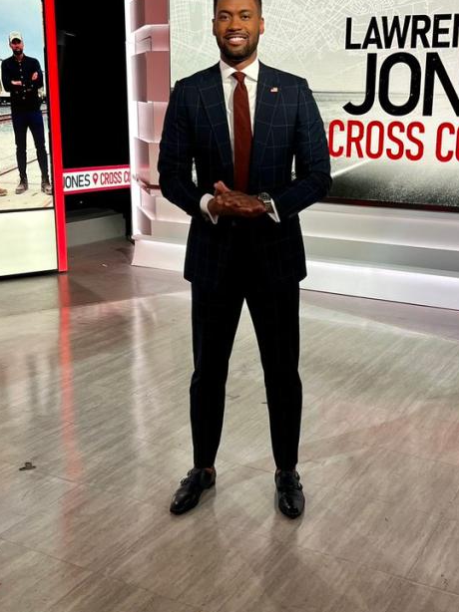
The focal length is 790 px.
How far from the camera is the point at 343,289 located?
566cm

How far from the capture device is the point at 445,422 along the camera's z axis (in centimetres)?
343

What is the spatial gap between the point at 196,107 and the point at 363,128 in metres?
3.20

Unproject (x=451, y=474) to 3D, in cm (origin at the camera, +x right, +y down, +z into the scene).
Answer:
(84, 64, 294)

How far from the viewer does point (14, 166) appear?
238 inches

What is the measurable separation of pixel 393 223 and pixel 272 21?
5.61ft

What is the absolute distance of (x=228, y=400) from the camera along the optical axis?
12.1 feet

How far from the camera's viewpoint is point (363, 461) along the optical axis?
3.05m

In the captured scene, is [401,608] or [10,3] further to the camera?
[10,3]

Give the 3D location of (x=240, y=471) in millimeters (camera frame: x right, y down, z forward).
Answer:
(46, 624, 2993)

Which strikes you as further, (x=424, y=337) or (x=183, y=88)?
(x=424, y=337)

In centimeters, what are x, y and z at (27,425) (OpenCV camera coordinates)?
(-87, 51, 349)

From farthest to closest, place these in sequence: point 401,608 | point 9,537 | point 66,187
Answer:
1. point 66,187
2. point 9,537
3. point 401,608

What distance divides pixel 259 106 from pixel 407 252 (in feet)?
10.7

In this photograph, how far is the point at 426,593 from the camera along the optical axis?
7.33 ft

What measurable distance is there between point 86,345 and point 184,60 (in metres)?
2.62

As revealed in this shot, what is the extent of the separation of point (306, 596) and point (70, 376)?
7.05 feet

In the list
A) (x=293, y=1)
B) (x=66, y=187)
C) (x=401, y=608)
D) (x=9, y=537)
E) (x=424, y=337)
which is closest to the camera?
(x=401, y=608)

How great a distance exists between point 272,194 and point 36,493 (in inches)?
54.2

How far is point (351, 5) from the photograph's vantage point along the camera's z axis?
17.3ft

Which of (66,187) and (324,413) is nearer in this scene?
(324,413)

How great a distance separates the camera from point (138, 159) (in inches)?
262

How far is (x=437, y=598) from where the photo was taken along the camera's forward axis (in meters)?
2.21
